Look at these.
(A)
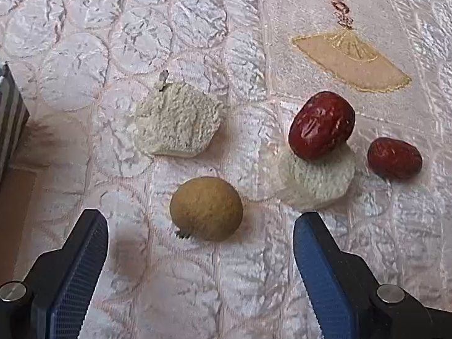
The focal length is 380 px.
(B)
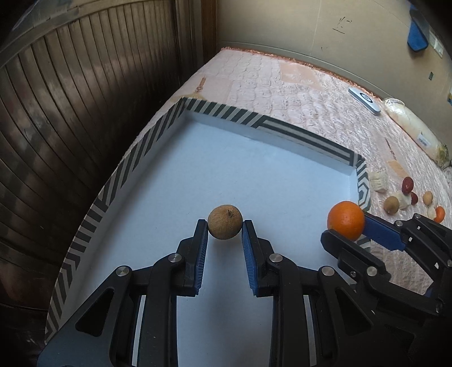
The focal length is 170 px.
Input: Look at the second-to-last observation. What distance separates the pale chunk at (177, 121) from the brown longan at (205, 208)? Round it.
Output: 4 cm.
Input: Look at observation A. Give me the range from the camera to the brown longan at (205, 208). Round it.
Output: 12 cm.
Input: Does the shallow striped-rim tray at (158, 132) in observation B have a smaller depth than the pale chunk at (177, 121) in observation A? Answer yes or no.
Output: No.
